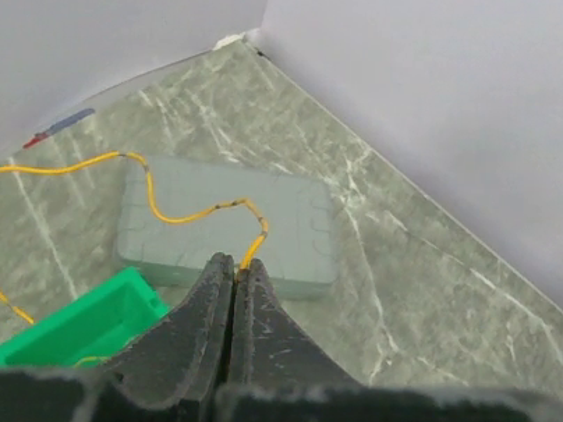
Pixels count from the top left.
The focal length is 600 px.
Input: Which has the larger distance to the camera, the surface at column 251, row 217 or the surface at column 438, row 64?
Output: The surface at column 438, row 64
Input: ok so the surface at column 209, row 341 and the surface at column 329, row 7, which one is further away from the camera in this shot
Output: The surface at column 329, row 7
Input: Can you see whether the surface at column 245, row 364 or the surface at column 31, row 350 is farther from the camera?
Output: The surface at column 31, row 350
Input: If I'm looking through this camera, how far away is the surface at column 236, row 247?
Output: 52.8 centimetres
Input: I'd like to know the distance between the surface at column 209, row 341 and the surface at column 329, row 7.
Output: 65.2 centimetres
